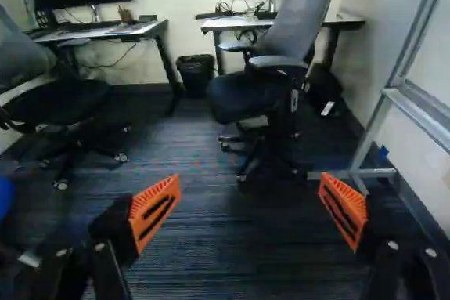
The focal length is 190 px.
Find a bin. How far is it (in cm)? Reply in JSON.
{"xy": [196, 75], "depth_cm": 187.2}
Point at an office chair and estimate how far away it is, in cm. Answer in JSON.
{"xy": [261, 89], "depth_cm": 102.3}
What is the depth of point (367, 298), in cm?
7.9
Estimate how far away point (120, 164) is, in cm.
134.1
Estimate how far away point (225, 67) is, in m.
2.07
